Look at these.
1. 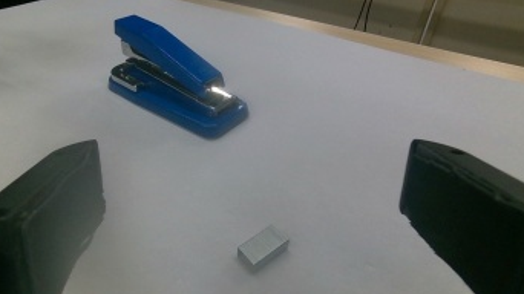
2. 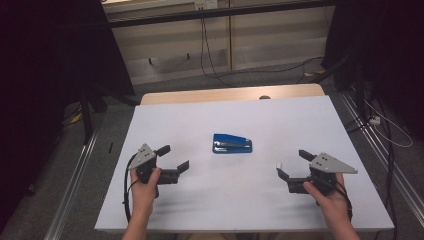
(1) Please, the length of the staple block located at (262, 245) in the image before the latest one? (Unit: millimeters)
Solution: 24
